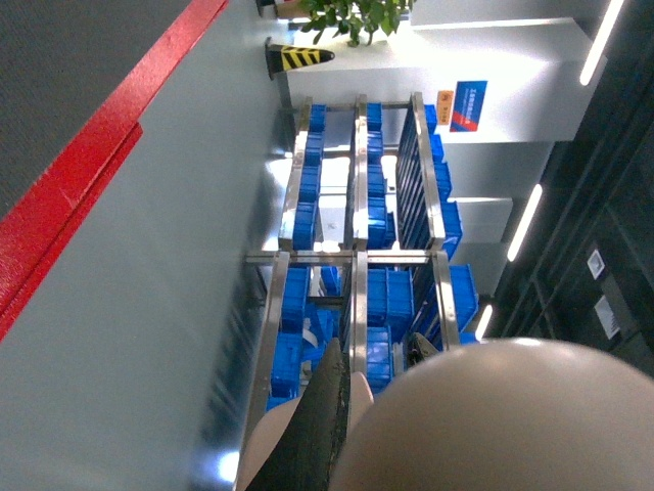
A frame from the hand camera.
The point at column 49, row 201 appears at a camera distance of 0.23 m.
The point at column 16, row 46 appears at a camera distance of 0.19 m.
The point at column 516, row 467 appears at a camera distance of 0.06 m.
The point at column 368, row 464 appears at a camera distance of 0.07 m.
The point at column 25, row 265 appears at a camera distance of 0.23 m.
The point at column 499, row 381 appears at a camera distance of 0.07 m.
